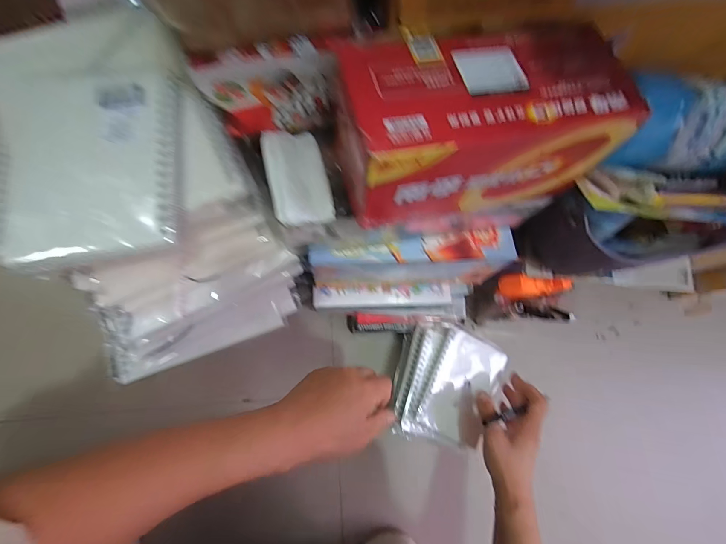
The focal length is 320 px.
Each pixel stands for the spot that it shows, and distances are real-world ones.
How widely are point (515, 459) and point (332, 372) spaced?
0.831 ft

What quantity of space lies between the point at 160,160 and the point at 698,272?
0.770 m

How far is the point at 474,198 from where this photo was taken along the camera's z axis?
0.827 feet

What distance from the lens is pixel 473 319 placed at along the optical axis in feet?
1.876

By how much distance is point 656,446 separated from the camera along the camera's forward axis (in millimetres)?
768

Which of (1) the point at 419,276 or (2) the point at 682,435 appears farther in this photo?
(2) the point at 682,435

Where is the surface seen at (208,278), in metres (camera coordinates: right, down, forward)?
(-0.147, 0.006, 0.307)

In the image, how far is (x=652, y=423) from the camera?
0.759 meters

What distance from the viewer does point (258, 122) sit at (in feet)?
0.870

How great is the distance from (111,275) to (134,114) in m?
0.134

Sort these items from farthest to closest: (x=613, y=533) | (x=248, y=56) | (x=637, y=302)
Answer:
(x=613, y=533)
(x=637, y=302)
(x=248, y=56)

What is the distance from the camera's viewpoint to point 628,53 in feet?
0.862

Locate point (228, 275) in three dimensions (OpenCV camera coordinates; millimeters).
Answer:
(-131, 3, 315)

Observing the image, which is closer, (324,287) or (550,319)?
(324,287)

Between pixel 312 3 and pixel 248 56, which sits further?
pixel 248 56

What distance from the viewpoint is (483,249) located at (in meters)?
0.342

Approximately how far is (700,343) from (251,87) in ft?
2.978

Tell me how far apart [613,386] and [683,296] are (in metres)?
0.364

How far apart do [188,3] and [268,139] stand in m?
0.102

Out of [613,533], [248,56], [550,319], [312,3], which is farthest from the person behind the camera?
[613,533]

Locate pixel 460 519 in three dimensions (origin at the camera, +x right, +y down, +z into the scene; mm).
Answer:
(146, 373, 487)

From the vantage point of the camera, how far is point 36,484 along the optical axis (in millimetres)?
183

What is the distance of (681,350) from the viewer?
68.1cm
